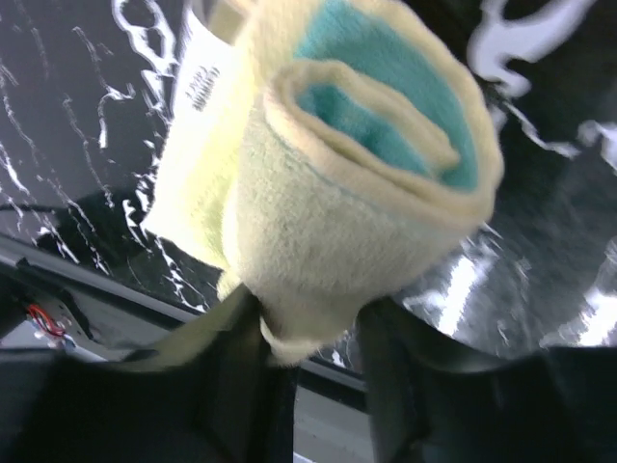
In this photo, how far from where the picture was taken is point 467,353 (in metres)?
0.073

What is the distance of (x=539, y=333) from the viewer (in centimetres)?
14.9

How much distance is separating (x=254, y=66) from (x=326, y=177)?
4.7cm

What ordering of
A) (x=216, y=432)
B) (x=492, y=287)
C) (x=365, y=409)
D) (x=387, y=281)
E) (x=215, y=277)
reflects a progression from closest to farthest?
(x=216, y=432)
(x=387, y=281)
(x=492, y=287)
(x=215, y=277)
(x=365, y=409)

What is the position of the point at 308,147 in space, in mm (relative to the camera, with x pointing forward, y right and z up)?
(88, -1, 21)

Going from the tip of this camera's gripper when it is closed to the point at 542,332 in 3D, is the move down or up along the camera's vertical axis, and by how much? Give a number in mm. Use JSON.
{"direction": "down", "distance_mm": 19}

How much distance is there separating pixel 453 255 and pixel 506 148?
0.152 feet

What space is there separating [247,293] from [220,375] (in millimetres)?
37

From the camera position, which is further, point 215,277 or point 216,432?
point 215,277

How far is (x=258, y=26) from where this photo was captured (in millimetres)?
106

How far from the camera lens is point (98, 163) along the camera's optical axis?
0.679 ft

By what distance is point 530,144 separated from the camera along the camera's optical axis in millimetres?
109

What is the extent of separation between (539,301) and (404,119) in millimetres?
93

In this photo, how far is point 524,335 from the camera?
0.153m

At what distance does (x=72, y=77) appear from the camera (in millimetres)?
175

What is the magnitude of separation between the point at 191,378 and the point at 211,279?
166mm

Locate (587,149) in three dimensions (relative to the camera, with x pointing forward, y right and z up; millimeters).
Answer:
(104, 77, 24)

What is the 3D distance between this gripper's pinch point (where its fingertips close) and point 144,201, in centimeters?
11.7

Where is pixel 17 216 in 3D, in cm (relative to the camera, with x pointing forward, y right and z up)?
(29.7, -23.5, 1.5)

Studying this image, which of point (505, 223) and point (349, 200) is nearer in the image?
point (349, 200)

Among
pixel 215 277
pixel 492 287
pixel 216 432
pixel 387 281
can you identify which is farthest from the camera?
pixel 215 277

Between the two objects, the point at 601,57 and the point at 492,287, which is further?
the point at 492,287

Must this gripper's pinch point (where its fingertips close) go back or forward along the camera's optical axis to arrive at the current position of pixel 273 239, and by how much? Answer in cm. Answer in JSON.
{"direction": "back", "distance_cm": 4.4}

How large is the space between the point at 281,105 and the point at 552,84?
0.072 metres

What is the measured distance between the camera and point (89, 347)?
41.3cm

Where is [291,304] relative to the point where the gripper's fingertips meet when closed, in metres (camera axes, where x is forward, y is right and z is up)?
(-0.029, -0.005, -0.002)

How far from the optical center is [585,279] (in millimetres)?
127
